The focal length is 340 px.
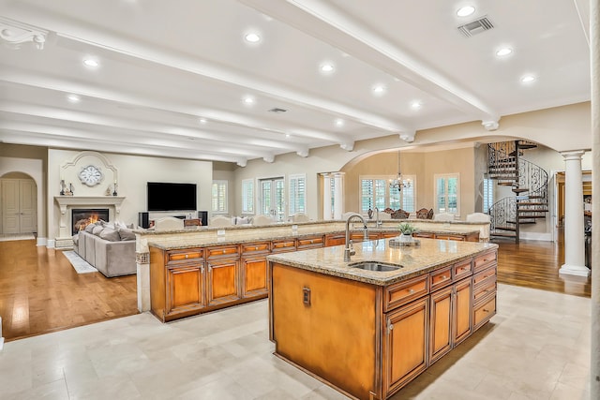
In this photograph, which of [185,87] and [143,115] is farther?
[143,115]

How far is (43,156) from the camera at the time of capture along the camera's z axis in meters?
10.3

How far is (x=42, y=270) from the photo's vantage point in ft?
21.8

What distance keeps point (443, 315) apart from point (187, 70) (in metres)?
3.78

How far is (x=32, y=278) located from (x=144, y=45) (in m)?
4.79

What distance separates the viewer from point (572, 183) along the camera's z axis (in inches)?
233

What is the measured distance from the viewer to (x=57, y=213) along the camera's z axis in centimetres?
984

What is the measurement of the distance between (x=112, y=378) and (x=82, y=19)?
10.5 feet

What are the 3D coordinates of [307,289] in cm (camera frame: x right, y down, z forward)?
(6, 71, 271)

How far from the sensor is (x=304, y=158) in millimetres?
10406

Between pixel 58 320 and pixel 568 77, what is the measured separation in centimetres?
723

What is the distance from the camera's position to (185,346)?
10.6 feet

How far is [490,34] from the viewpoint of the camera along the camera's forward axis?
354 centimetres

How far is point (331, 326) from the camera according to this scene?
2.51 m

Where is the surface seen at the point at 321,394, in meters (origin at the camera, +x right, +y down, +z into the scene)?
(0.15, 1.38, 2.42)

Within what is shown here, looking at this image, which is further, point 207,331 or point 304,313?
point 207,331

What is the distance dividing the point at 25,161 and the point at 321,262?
36.4ft

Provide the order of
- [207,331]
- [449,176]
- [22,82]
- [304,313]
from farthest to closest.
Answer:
[449,176] > [22,82] > [207,331] > [304,313]

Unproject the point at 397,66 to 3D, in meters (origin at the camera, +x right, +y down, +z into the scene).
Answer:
(1.12, -1.55, 3.95)

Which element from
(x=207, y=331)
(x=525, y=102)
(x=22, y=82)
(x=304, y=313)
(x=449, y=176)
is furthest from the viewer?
(x=449, y=176)

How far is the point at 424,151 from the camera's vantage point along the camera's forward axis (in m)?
12.7

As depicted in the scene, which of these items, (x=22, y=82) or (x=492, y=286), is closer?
(x=492, y=286)

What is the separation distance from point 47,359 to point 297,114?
5.36 m
